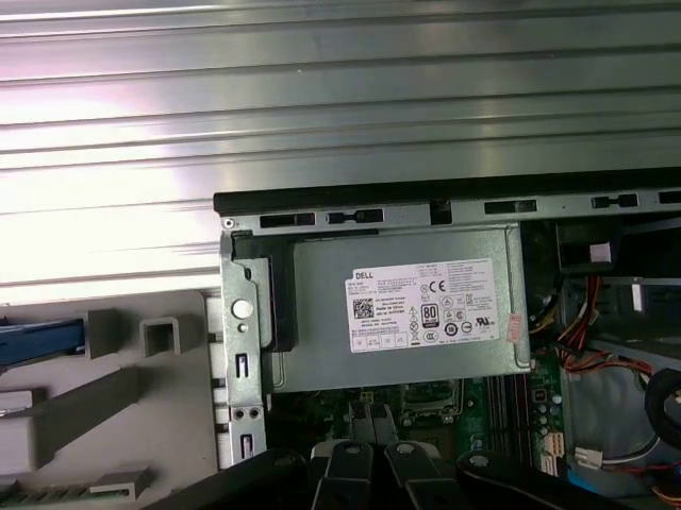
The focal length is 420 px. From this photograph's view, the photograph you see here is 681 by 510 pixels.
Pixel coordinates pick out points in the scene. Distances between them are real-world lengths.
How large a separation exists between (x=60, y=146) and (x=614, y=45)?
523 mm

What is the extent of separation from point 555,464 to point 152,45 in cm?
51.2

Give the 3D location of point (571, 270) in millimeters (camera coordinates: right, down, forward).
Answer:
(123, 5, 222)

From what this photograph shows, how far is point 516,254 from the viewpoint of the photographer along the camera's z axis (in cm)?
22.0

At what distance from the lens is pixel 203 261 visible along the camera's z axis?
1.227 feet

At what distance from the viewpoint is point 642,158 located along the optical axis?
39.1 centimetres

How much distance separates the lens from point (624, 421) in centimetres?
37.2

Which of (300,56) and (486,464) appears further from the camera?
(300,56)

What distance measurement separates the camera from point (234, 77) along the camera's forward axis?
1.254 feet

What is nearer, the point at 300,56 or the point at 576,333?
the point at 576,333

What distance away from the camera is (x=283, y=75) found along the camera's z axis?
0.384 metres

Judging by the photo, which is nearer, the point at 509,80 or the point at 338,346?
the point at 338,346

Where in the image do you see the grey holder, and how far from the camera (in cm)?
[128,393], 34.7 cm

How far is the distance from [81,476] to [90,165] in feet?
0.893

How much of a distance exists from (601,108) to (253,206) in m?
0.362

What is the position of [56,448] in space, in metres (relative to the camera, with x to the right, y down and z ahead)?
(-0.167, 0.111, 0.245)

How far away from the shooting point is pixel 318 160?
38.1cm

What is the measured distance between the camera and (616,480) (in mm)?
365
